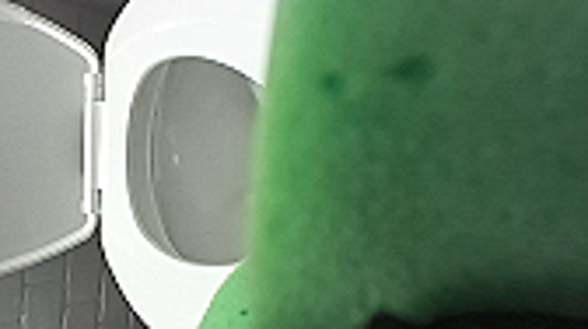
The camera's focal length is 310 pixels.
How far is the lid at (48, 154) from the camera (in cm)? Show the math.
Real size ≈ 31.8 cm
Opposite edges: (48, 257), (49, 26)
Apparent size = sqrt((49 - 48)^2 + (257 - 26)^2) = 231 px
Depth = focal length * real size / apparent size = 310 * 31.8 / 231 = 42.7 cm
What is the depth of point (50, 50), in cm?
41.6
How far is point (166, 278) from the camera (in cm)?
32.4
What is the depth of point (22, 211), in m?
0.42
